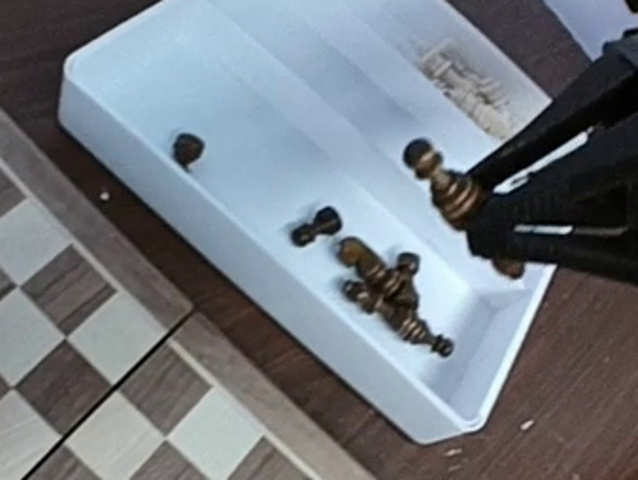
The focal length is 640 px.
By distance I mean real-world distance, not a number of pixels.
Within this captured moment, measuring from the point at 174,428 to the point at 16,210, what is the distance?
11.7cm

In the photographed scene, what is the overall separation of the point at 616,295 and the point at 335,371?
261 mm

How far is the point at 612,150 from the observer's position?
0.582 ft

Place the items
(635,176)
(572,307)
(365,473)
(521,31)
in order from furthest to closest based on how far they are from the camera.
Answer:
(521,31) > (572,307) > (365,473) > (635,176)

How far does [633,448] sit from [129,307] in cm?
34.8

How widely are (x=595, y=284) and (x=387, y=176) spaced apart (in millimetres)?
189

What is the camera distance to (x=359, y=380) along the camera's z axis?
1.011 feet

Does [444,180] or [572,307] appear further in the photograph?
[572,307]

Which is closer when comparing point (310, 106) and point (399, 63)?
point (310, 106)

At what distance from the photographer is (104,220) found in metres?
0.273

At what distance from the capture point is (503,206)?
0.196 m

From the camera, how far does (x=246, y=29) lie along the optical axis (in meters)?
0.392

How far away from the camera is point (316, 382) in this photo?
1.023ft

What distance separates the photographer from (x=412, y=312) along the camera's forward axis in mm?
336

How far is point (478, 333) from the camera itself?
36.4cm

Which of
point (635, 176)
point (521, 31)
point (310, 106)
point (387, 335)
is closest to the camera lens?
point (635, 176)

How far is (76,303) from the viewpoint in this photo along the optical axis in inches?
9.88

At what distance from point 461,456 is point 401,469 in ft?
0.135

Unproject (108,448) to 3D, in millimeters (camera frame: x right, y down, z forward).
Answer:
(-83, 81, 231)

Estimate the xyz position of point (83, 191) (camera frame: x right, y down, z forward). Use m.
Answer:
(-0.117, -0.025, 0.302)

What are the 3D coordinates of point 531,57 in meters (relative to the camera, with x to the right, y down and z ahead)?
(0.193, -0.167, 0.543)

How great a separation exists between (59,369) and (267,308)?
0.360 feet

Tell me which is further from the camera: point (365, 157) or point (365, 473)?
point (365, 157)
